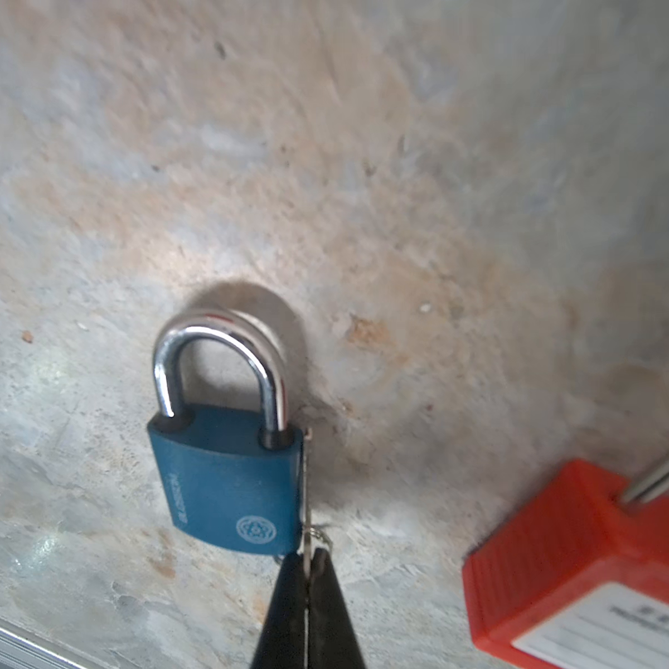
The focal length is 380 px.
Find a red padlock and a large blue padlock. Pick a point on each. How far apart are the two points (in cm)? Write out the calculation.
Red padlock: pixel (611, 579), depth ≈ 6.8 cm
Large blue padlock: pixel (228, 454), depth ≈ 8.3 cm
Offset in the image plane ≈ 7.4 cm
Depth offset = 8.3 − 6.8 = 1.5 cm
Distance = √(offset in the image plane² + depth offset²) = √(7.4² + 1.5²) = 7.6 cm
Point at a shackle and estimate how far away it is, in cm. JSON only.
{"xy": [221, 326], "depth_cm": 7.6}
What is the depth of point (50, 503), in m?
0.140
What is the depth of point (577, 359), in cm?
7.0
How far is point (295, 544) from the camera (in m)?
0.096
